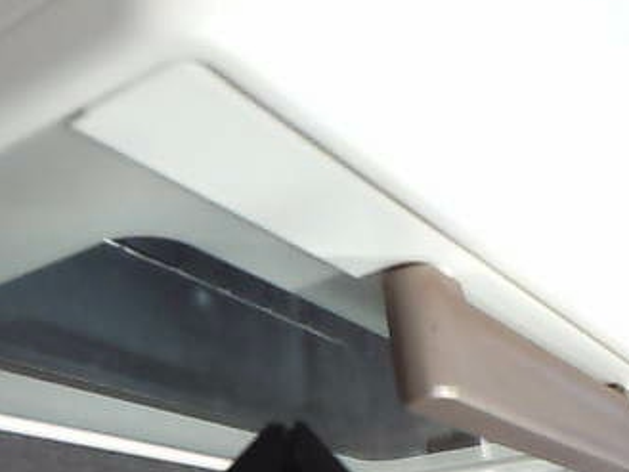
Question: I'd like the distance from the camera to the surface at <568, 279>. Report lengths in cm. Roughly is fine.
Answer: ~20 cm

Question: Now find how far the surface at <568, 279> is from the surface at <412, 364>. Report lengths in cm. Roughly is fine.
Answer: ~5 cm

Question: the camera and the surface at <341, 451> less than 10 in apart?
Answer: No

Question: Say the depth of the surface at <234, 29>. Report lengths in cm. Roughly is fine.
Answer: ~12 cm

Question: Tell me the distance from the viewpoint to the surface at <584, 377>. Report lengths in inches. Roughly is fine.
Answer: ~9 in

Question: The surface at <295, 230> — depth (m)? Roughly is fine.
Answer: ~0.16 m

